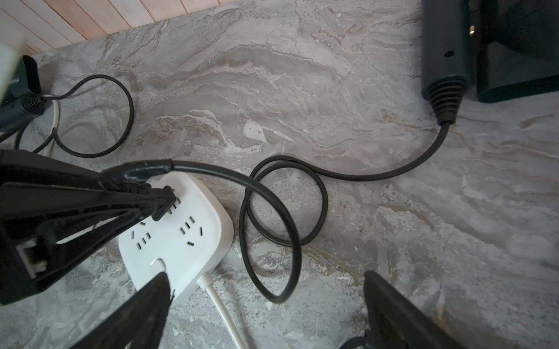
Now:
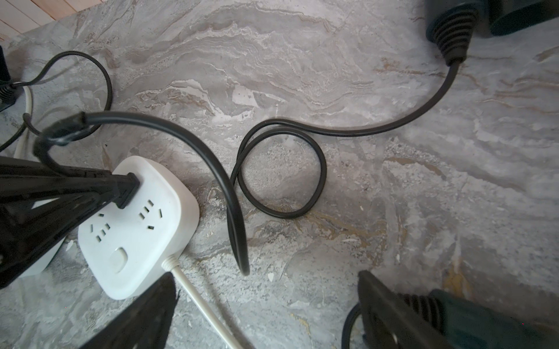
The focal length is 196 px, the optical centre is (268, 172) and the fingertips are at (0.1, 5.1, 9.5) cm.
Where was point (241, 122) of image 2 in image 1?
[250, 155]
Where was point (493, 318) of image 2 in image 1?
out of view
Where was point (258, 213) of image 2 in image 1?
[261, 243]
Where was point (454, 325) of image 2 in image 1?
out of view
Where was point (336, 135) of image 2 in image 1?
[336, 177]
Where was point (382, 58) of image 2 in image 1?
[381, 109]
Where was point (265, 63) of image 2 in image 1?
[275, 102]
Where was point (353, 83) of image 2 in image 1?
[354, 130]
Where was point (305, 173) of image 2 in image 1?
[306, 210]
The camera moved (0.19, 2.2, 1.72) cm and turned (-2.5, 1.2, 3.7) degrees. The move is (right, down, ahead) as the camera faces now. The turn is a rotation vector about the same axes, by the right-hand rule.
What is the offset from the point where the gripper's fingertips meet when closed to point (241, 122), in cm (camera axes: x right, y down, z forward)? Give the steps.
Same point in image 1: (250, 155)
Lens distortion: small, but non-square pixels can throw off triangulation
Depth by eye ≈ 20.1 cm
Right of the camera ≈ -2.7 cm
Down from the camera ≈ -4.8 cm
Offset = (right, down, depth) - fingertips = (-2.7, -4.8, 20.1) - (0.1, 5.1, 9.5) = (-2.8, -9.9, 10.6) cm
Between the fingers? no
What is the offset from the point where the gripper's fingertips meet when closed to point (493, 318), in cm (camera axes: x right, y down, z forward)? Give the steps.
Same point in image 1: out of view, so can't triangulate
Depth by eye ≈ 9.8 cm
Right of the camera ≈ 11.3 cm
Down from the camera ≈ 6.9 cm
Offset = (right, down, depth) - fingertips = (11.3, 6.9, 9.8) - (0.1, 5.1, 9.5) = (11.2, 1.8, 0.3) cm
Between the fingers? no
